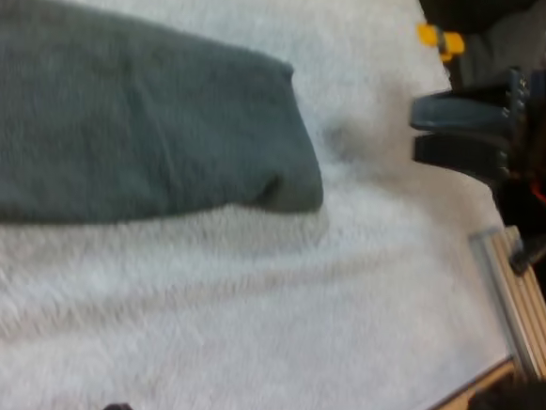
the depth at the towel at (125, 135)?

About 30 cm.

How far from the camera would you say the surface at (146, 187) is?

About 30 cm.

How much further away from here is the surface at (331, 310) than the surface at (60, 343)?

About 11 cm.

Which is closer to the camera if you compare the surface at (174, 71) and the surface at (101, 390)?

The surface at (101, 390).

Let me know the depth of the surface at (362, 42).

About 47 cm.

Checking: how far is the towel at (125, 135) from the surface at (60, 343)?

About 11 cm.

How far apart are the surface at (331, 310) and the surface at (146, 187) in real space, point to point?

About 15 cm.

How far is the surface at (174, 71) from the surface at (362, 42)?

About 19 cm.

